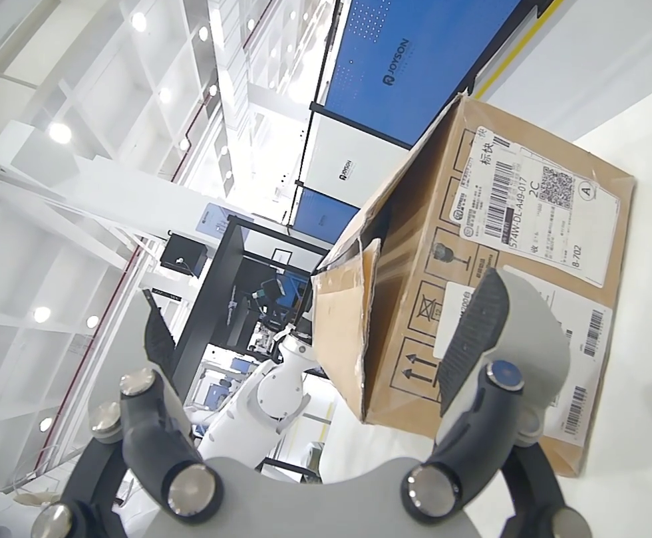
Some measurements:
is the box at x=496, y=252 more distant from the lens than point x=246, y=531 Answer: Yes.
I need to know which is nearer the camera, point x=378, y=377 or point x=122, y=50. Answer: Point x=378, y=377.
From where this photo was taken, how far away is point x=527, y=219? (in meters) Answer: 0.228 m.
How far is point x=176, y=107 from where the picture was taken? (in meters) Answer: 5.164 m.
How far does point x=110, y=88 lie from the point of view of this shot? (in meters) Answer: 4.045 m.
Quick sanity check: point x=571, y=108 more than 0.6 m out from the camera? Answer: Yes.
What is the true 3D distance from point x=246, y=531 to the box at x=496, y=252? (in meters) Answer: 0.218 m.
